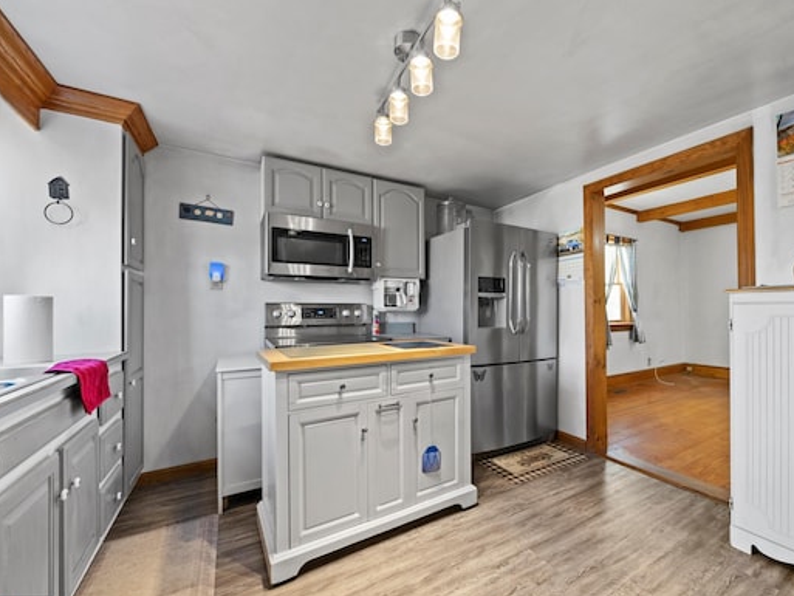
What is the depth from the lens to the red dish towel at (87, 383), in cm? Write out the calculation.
Edges: (54, 363), (98, 408)
Physical size across the line of sight ≈ 25.4 cm
Apparent size = √((98 − 54)² + (408 − 363)²) = 63 px
Focal length ≈ 370 px
Depth = focal length × physical size ÷ apparent size = 370 × 25.4 ÷ 63 = 149.2 cm
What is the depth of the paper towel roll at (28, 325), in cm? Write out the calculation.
Edges: (27, 294), (27, 364)
Physical size across the line of sight ≈ 28.7 cm
Apparent size = 364 − 294 = 70 px
Depth = focal length × physical size ÷ apparent size = 370 × 28.7 ÷ 70 = 151.7 cm
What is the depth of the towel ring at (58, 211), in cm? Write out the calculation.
Edges: (42, 213), (75, 213)
Physical size across the line of sight ≈ 16.9 cm
Apparent size = 75 − 42 = 33 px
Depth = focal length × physical size ÷ apparent size = 370 × 16.9 ÷ 33 = 189.5 cm
